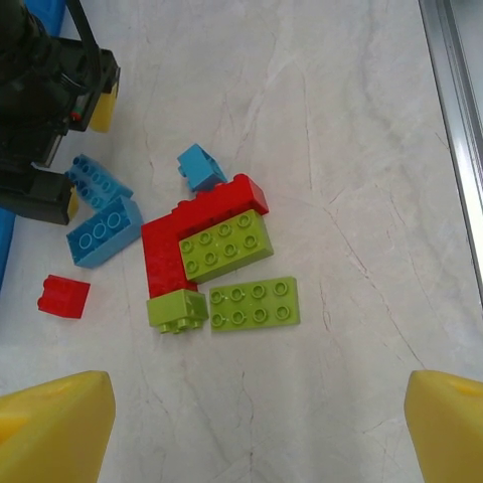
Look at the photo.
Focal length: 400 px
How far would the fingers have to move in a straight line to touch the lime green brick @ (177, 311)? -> 18.4 centimeters, roughly.
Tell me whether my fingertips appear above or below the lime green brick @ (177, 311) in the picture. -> In the picture, the fingertips are below the lime green brick @ (177, 311).
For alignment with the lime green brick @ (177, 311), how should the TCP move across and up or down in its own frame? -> You'd move 5.4 centimeters to the left and 8.7 centimeters down.
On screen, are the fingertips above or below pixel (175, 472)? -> In the picture, the fingertips are above pixel (175, 472).
